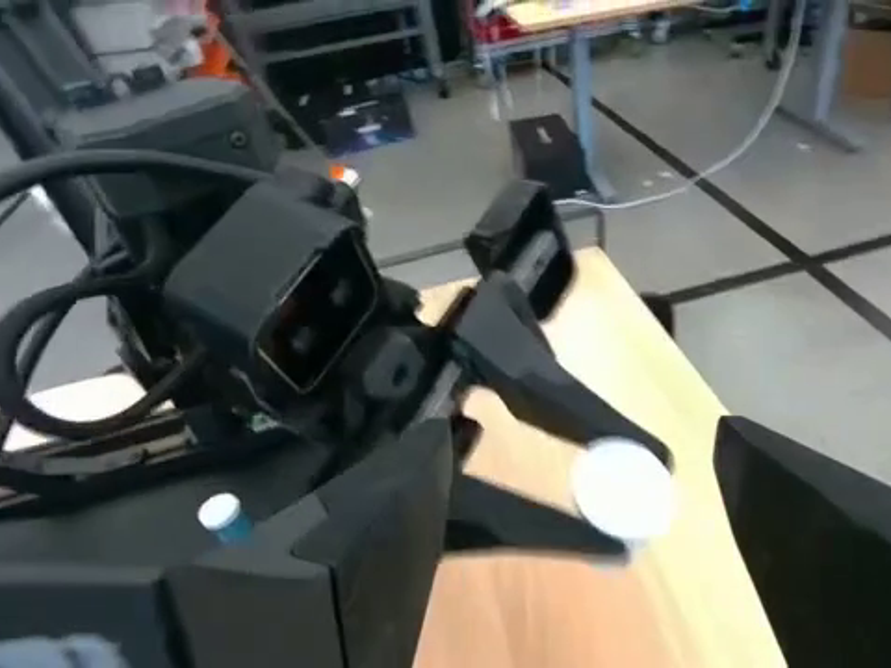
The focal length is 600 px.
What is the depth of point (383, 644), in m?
0.07
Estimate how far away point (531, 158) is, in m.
2.65
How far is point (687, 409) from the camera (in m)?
0.34
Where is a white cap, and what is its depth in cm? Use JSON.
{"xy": [622, 483], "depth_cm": 16.8}
